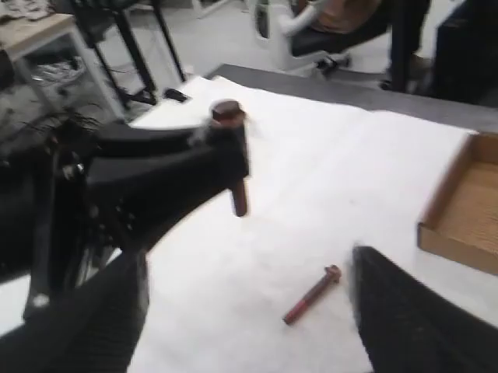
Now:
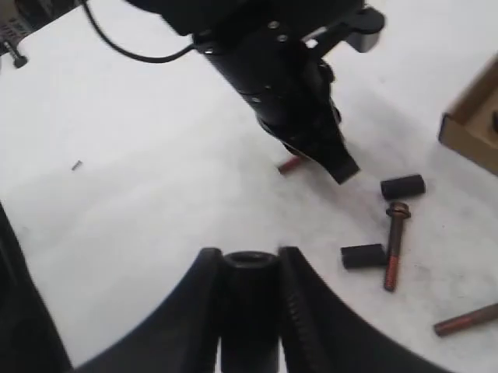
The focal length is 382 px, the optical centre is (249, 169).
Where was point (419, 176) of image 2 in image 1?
hidden
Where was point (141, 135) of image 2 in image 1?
hidden
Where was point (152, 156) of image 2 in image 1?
hidden
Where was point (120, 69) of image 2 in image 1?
hidden
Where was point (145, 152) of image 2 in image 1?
hidden
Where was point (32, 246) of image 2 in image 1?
out of view
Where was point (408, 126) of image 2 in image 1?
[386, 238]
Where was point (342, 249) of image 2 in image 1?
out of view
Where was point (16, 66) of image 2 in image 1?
out of view
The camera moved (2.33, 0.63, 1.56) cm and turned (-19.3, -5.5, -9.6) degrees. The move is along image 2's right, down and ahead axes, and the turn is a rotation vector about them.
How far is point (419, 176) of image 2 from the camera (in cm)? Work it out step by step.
In image 1: hidden, so can't triangulate
Estimated depth ≈ 33.9 cm
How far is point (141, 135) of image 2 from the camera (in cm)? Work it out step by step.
In image 1: hidden, so can't triangulate
Estimated depth ≈ 46.1 cm
